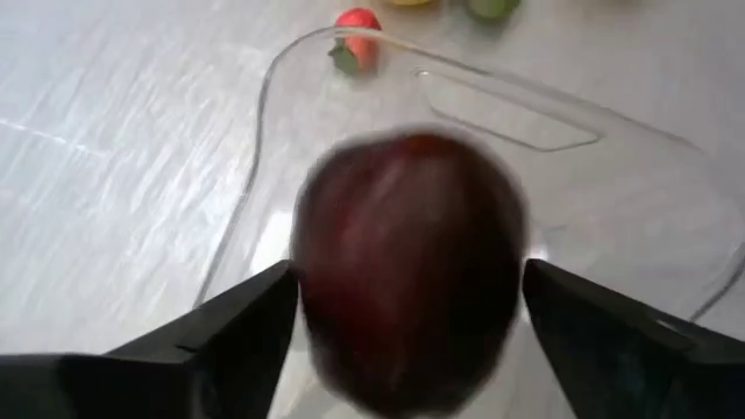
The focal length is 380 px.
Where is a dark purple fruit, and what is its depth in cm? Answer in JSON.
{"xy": [410, 238], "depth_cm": 8.4}
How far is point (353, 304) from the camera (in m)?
0.087
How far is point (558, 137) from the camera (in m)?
0.242
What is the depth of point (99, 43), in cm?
23.5
